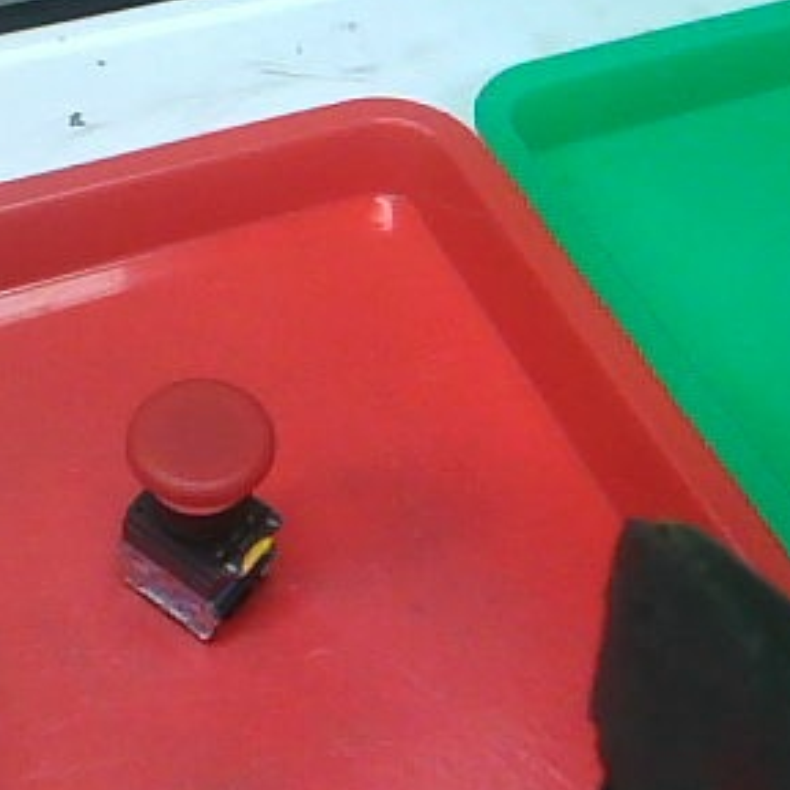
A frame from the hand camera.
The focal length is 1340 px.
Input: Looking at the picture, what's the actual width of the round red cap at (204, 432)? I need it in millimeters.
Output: ~36 mm
